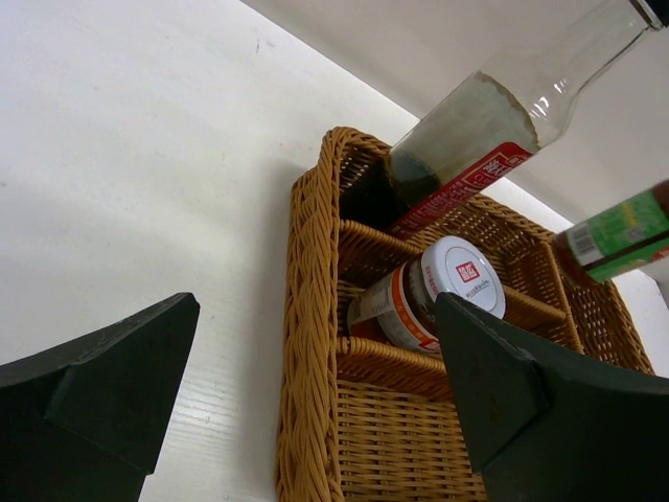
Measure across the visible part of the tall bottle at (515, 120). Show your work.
Physical size ≈ 6.0 cm
Opposite edges: (475, 73), (540, 150)
Apparent size = sqrt((540 - 475)^2 + (150 - 73)^2) = 101 px
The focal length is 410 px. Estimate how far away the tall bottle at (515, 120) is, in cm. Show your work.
Distance from the camera = focal length * physical size / apparent size = 410 * 6.0 / 101 = 24.4 cm
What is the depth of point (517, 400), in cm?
8.5
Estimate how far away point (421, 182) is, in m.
0.27
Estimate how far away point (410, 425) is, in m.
0.29
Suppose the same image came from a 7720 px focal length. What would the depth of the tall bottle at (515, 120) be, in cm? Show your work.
Distance from the camera = focal length * physical size / apparent size = 7720 * 6.0 / 101 = 458.6 cm
